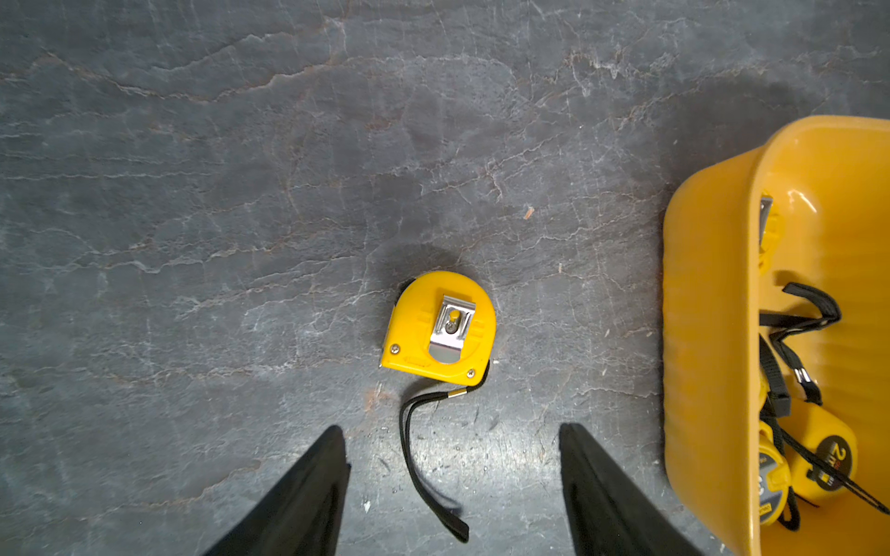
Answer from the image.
the clip-up yellow measure at 440,334 lateral displacement:
Left: 0.004 meters.
fingertip plane to the clip-up yellow measure at 440,334:
0.069 meters.
